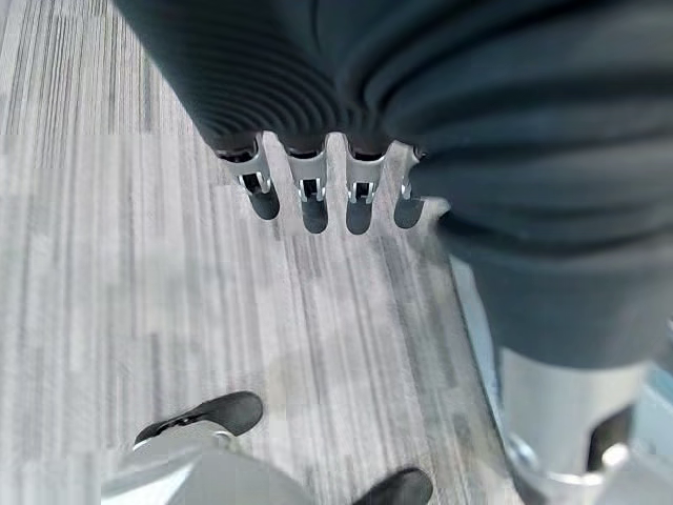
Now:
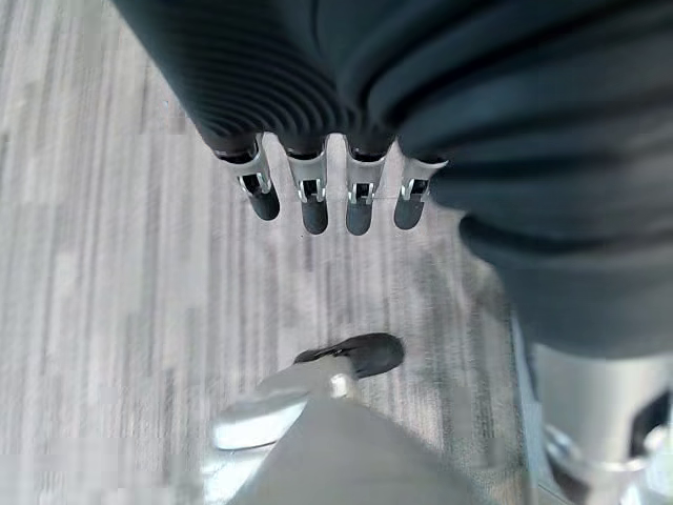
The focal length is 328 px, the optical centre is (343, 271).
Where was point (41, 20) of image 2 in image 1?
[8, 40]
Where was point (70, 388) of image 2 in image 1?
[52, 360]
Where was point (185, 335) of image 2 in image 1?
[165, 299]
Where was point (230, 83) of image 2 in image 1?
on the gripper
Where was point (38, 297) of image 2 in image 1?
[14, 278]
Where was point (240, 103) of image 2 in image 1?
on the gripper
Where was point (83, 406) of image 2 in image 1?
[66, 375]
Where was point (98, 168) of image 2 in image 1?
[70, 161]
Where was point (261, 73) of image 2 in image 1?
on the gripper
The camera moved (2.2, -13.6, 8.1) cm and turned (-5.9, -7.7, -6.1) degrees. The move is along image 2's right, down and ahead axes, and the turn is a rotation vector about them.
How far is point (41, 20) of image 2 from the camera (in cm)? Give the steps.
In image 1: (8, 40)
Lens distortion: too large to triangulate
Depth ≈ 57.5 cm
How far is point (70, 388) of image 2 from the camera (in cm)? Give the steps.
In image 1: (52, 360)
Lens distortion: small
Without the rotation = (52, 360) rotated by (5.9, 7.7, 6.1) degrees = (122, 292)
Parallax in y = 292 - 388 = -96 px
Pixels from centre = 292 - 271 = 21 px
Depth = (focal length * move down - pixels from centre * move ahead) / parallax = (328 * (-13.6) - 21 * 8.1) / (-96) = (-4460.8 - 170.1) / (-96) = -4630.9 / (-96) = 48.2 cm
